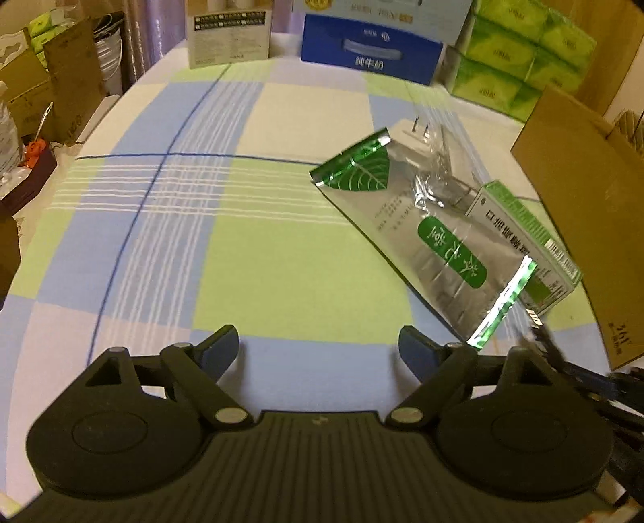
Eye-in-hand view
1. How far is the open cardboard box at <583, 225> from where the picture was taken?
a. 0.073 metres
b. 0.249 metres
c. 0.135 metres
b. 0.249 metres
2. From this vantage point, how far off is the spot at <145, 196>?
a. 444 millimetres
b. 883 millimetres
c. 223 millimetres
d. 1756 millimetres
c. 223 millimetres
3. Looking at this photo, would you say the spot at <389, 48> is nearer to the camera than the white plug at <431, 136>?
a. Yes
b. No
b. No
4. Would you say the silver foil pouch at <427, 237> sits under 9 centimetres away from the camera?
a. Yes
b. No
b. No
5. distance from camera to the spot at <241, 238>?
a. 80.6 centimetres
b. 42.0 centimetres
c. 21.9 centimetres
c. 21.9 centimetres
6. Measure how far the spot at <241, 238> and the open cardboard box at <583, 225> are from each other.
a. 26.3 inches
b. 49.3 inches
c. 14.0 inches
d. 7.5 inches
c. 14.0 inches
